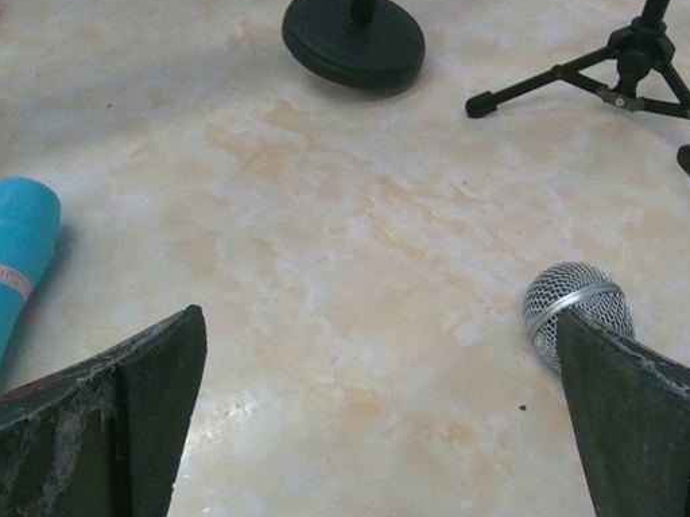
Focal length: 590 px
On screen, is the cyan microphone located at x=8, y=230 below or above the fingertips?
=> above
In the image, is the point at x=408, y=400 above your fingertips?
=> no
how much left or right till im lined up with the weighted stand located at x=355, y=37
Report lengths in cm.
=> left: 2.6
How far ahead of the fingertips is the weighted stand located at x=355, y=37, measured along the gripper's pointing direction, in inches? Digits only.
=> 12.3
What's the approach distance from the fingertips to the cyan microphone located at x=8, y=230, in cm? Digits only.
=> 11.8
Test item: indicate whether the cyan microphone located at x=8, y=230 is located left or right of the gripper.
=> left
